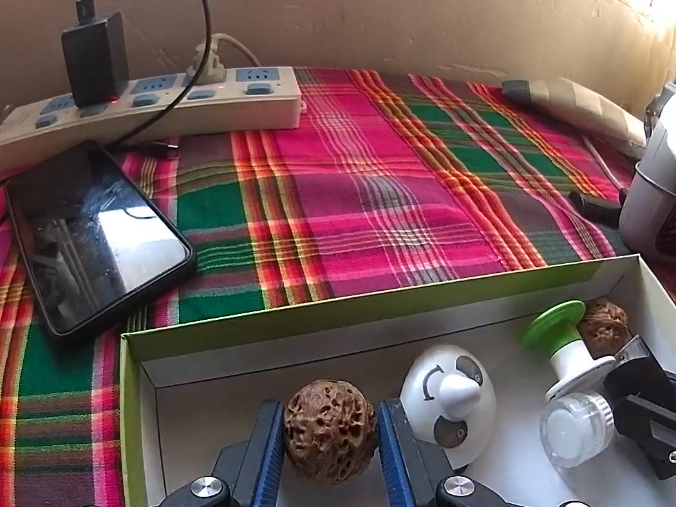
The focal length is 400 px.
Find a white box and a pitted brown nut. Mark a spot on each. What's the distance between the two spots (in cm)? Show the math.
White box: pixel (228, 336), depth ≈ 12.1 cm
Pitted brown nut: pixel (329, 439), depth ≈ 10.2 cm
Offset across the image ≈ 4.1 cm
Depth offset = 12.1 − 10.2 = 1.9 cm
Total distance = √(offset across the image² + depth offset²) = √(4.1² + 1.9²) = 4.5 cm
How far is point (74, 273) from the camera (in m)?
0.15
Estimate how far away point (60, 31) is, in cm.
25.5
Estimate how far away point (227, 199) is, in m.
0.20
